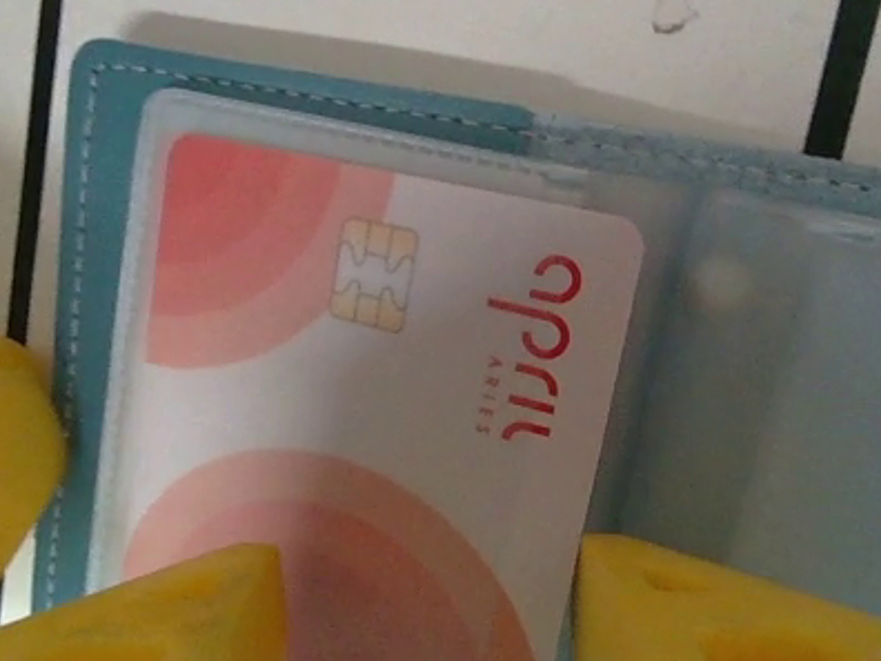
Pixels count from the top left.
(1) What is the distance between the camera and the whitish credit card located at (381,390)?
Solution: 0.094 m.
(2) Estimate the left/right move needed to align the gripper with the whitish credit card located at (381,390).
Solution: 0.005 m left.
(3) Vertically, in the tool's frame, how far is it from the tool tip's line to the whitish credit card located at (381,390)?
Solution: 0.018 m up.
